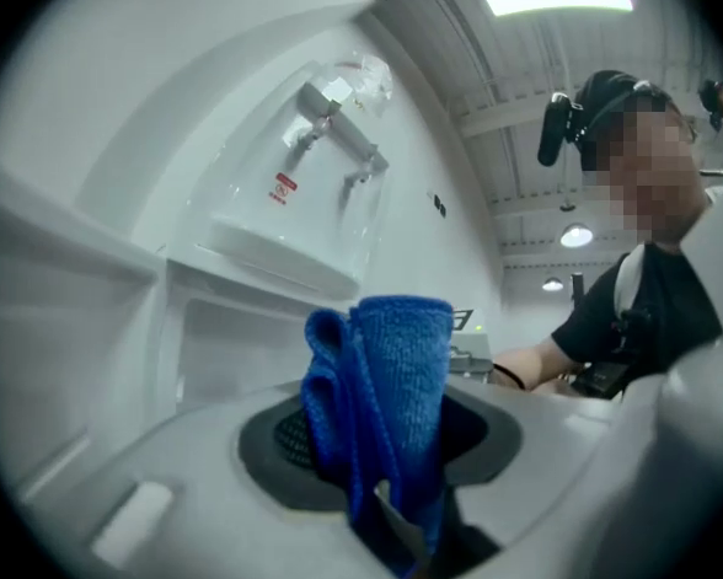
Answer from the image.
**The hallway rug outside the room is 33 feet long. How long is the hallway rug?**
33 feet

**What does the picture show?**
A wide-angle view of a folded blue cloth held in a gripper, with a white panel with two taps behind it and a person in a black shirt and cap to the right.

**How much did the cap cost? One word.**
Unknown

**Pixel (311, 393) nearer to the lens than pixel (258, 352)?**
Yes

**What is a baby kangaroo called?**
A joey

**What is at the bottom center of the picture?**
A folded blue cloth

